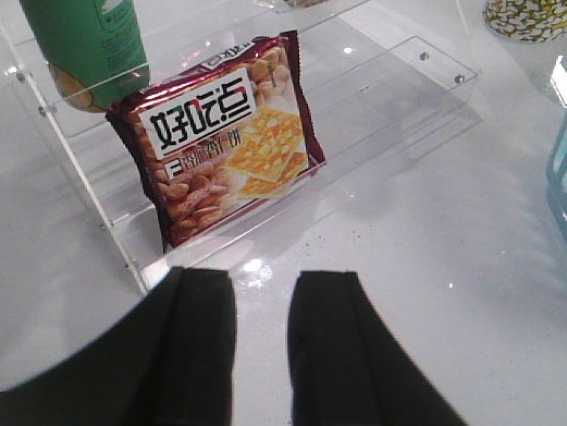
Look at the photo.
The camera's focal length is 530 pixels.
1. Which is closer to where the photo was taken from, the point at (32, 117) or the point at (544, 272)?
(A) the point at (32, 117)
(B) the point at (544, 272)
B
2. Quick one: depth of the point at (288, 59)?
(A) 28 in
(B) 8 in
(C) 55 in
(D) 15 in
D
3. I want to know how far the point at (298, 236) is from the camera.
(A) 5 in
(B) 9 in
(C) 17 in
C
4. Give the depth of the point at (380, 348) relative to the camera.
(A) 1 in
(B) 2 in
(C) 4 in
C
5. Tell me the distance between the camera and the point at (527, 250).
(A) 26 in
(B) 10 in
(C) 6 in
(D) 16 in
D
